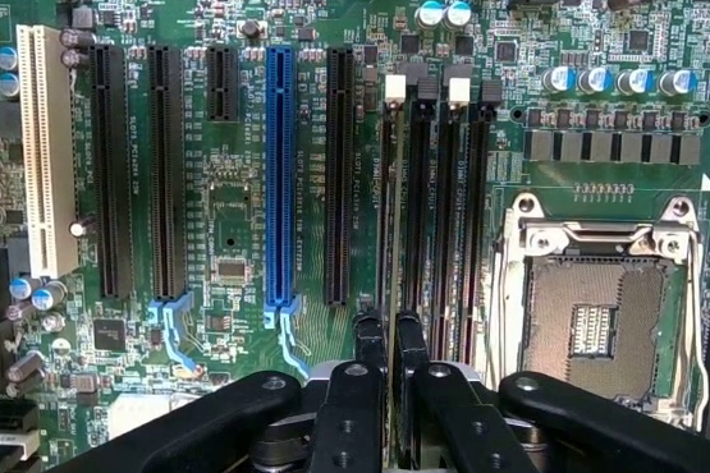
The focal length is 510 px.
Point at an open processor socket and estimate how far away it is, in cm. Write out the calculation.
Location: (596, 324)
Edge pixels: (488, 309), (699, 312)
Apparent span = √((699 - 488)² + (312 - 309)²) = 211 px
Real span ≈ 7.9 cm
Depth = focal length × real span / apparent span = 510 × 7.9 / 211 = 19.1 cm
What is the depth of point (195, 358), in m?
0.194
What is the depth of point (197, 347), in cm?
19.3
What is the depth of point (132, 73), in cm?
17.9
